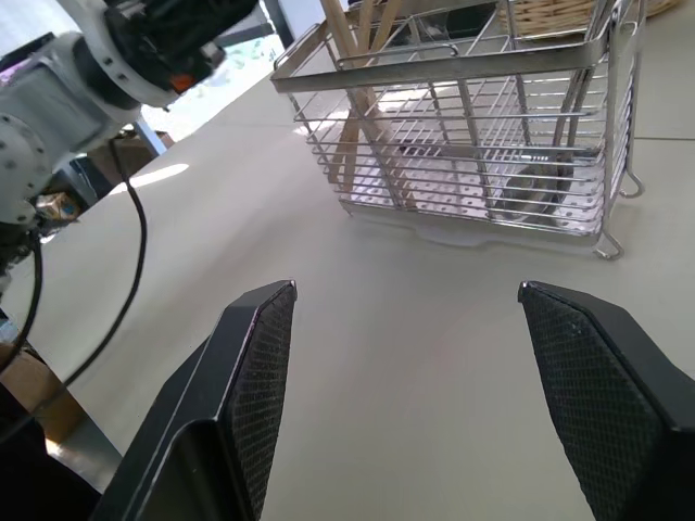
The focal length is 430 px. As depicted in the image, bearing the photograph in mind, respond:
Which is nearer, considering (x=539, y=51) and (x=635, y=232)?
(x=539, y=51)

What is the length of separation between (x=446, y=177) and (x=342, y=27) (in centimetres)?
13.0

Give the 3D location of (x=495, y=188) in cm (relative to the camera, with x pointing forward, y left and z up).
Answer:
(27.5, -9.8, 4.7)

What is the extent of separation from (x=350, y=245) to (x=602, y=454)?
295mm

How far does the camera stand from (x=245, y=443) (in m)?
0.064

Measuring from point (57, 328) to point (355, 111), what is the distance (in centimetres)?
37.7

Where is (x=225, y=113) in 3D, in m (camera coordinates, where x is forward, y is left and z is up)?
(0.725, 0.200, 0.253)

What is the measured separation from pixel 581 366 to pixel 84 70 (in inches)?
12.03

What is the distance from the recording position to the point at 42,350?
0.416m

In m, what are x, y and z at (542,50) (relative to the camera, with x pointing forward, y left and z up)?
(0.185, -0.087, 0.092)

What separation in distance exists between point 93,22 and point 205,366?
0.255 m

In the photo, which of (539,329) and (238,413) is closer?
(238,413)

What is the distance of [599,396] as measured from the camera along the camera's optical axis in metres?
0.069

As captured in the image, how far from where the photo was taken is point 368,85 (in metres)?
0.246

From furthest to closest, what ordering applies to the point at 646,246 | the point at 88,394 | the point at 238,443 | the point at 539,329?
1. the point at 88,394
2. the point at 646,246
3. the point at 539,329
4. the point at 238,443

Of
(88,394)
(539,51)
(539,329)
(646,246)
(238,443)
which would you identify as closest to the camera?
(238,443)

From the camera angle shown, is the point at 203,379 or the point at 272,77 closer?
the point at 203,379

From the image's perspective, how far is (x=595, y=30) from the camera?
0.193m

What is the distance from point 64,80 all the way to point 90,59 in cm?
2.5

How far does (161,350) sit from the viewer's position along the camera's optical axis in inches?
13.92

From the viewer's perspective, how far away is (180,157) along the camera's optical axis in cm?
65.3

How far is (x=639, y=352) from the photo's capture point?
6.6 centimetres

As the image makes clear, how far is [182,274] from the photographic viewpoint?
42.1 centimetres
